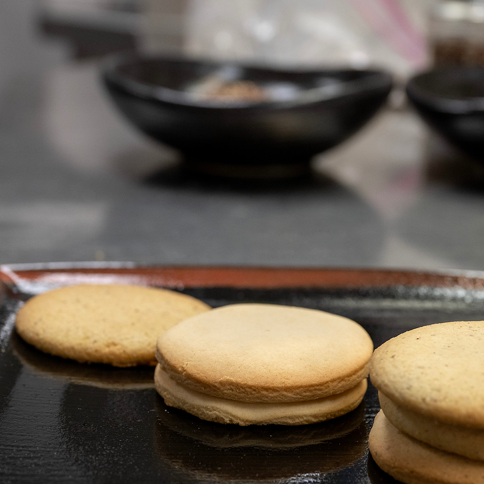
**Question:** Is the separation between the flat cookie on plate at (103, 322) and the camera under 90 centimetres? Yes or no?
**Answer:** Yes

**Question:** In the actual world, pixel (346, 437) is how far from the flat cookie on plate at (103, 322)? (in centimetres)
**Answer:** 9.2

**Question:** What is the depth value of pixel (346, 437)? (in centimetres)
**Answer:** 35.5

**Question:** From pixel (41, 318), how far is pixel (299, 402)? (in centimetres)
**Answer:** 9.3

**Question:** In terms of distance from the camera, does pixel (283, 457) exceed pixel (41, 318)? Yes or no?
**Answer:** No

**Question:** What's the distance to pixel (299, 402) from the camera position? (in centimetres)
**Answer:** 36.1

